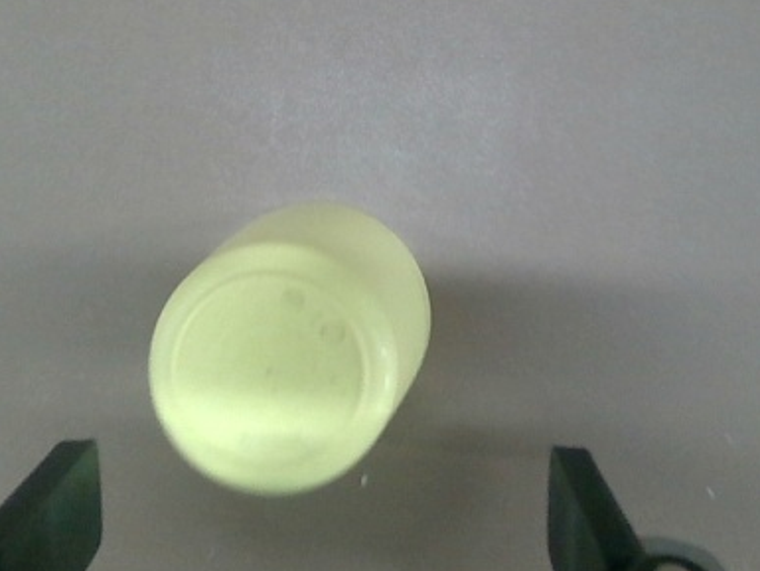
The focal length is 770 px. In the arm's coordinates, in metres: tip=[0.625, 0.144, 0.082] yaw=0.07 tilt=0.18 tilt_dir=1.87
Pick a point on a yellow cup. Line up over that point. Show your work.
Yellow cup: at (287, 352)
Where the gripper would land: (333, 460)
Error right in the image ≈ -0.009 m
Error up in the image ≈ 0.024 m
Image right, in the arm's axes = (cos(yaw), sin(yaw)) = (cos(0.07), sin(0.07)) = (0.998, 0.070)
Image up, in the arm's axes = (-sin(yaw), cos(yaw)) = (-0.070, 0.998)
Move = error right × image right + error up × image up = -0.009 × (0.998, 0.070) + 0.024 × (-0.070, 0.998) = (-0.011, 0.023) m
New position = tip + move = (0.625, 0.144) + (-0.011, 0.023) = (0.614, 0.167) m
Length of the move = √((-0.011)² + 0.023²) = 0.025 m
Lined up already (within 0.02 m)? 0.025 ≥ 0.02, so no
